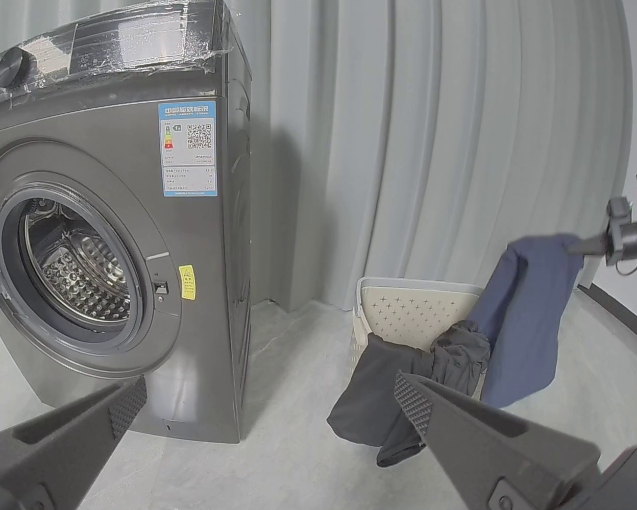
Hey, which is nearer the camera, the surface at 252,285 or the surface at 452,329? The surface at 452,329.
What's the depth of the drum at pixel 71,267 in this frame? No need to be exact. 53 cm.
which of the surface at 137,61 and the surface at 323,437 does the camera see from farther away The surface at 323,437.
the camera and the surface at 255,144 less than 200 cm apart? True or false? True.
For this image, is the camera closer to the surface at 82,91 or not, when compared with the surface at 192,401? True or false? True.
